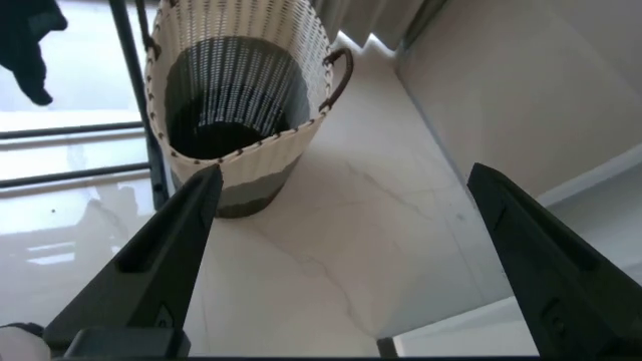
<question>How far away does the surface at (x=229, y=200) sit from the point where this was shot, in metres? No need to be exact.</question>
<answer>The distance from the camera to the surface at (x=229, y=200) is 0.86 metres.</answer>
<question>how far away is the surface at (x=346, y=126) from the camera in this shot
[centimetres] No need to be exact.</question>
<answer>The surface at (x=346, y=126) is at a depth of 137 centimetres.</answer>
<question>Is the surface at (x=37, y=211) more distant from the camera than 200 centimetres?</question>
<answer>No.</answer>
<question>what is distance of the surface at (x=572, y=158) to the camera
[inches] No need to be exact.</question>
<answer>Along the camera's viewing axis, the surface at (x=572, y=158) is 43 inches out.</answer>
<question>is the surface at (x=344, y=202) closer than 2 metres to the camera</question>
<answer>Yes.</answer>
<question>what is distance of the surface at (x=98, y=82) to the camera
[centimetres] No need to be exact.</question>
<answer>The distance between the lens and the surface at (x=98, y=82) is 110 centimetres.</answer>
